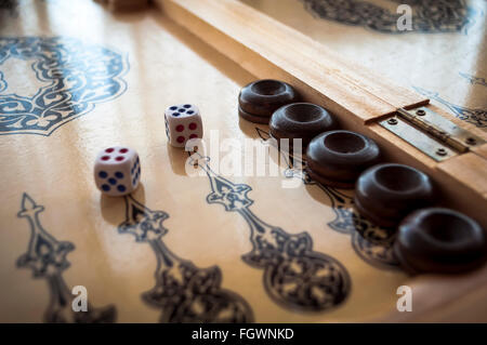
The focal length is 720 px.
<question>Width across the white die at (117, 171), please. Measure in millimeters. Format: JSON</question>
<answer>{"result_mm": 13}</answer>
<question>what is distance of the white die at (117, 171) to the camera
Measure in millimeters. Format: JSON</question>
<answer>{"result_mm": 208}</answer>
